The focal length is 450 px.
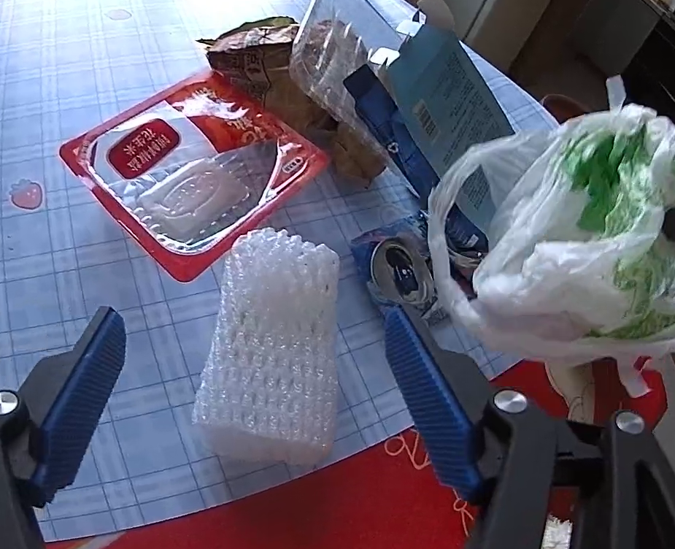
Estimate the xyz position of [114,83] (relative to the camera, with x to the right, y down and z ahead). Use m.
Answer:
(-0.202, -0.172, 0.349)

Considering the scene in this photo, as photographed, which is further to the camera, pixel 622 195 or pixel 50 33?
pixel 50 33

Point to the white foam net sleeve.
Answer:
(272, 353)

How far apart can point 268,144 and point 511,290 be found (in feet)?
0.62

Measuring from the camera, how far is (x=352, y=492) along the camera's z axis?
10.52 inches

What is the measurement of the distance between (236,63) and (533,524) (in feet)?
1.17

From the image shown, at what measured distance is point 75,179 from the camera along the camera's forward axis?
0.29 m

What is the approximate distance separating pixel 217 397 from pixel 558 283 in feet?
0.63

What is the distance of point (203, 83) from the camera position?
1.017 feet

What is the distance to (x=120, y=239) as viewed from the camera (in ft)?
0.94

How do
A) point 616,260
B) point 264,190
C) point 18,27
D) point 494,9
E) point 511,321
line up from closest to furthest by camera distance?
point 616,260, point 511,321, point 264,190, point 18,27, point 494,9

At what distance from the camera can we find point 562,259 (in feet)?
0.77

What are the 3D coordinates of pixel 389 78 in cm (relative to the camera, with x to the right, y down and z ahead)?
(4.0, -13.6, 29.7)

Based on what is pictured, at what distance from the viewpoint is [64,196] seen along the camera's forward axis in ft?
0.93

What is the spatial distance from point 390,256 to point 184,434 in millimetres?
187

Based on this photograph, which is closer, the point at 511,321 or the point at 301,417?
the point at 301,417

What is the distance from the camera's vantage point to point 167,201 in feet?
0.86

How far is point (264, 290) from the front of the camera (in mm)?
247
